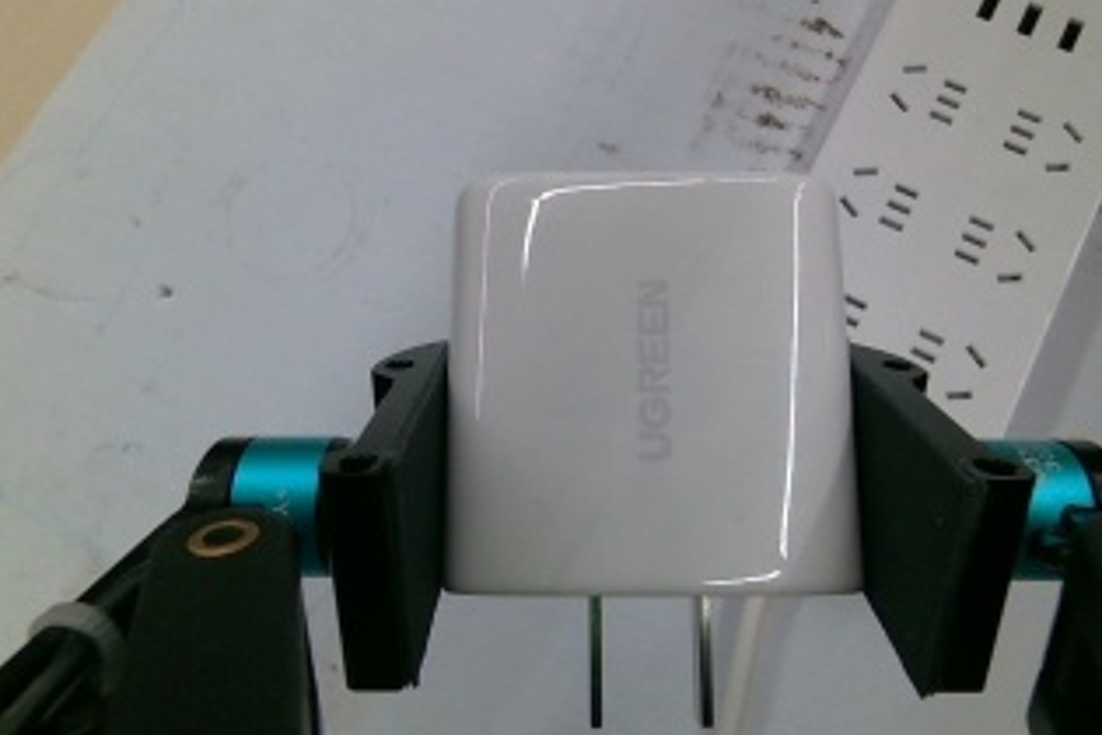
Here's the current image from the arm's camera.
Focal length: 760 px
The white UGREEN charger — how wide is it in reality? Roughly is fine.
around 5 centimetres
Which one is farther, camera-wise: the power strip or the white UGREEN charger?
the power strip
